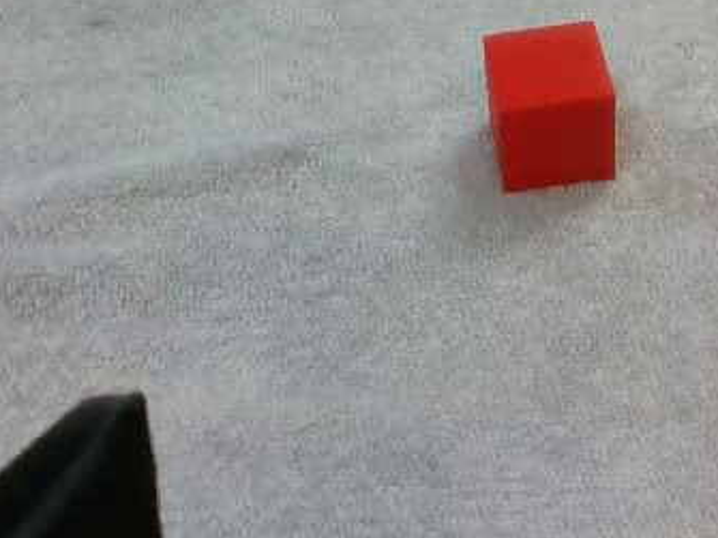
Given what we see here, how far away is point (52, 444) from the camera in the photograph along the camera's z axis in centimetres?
10.5

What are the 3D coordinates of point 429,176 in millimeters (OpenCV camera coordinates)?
(25, -33, 460)

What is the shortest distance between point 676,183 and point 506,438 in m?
0.12

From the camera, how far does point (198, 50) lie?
1.711 ft

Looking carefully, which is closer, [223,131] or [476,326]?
[476,326]

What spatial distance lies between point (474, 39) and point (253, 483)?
20.8 centimetres

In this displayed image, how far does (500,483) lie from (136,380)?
120 mm

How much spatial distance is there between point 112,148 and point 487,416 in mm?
185

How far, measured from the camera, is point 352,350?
0.41m

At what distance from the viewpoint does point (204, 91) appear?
50.5 centimetres

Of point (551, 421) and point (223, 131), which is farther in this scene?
point (223, 131)

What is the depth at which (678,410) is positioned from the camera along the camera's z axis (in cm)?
38.5

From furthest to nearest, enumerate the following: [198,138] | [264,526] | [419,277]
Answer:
[198,138] > [419,277] > [264,526]

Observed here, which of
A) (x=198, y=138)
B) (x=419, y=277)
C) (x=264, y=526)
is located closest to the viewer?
(x=264, y=526)

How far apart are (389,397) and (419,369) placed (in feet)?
0.04

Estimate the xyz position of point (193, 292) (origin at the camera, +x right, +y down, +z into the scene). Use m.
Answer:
(-0.055, 0.008, 0.437)

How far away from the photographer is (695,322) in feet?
1.33

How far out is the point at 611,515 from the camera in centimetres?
36.6

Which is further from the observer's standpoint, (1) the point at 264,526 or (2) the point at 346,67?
(2) the point at 346,67

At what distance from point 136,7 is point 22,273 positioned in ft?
0.48

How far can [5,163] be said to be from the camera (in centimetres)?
48.9

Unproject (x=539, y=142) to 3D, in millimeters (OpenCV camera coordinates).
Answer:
(60, -42, 434)

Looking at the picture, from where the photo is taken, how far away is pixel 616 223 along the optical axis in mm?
435
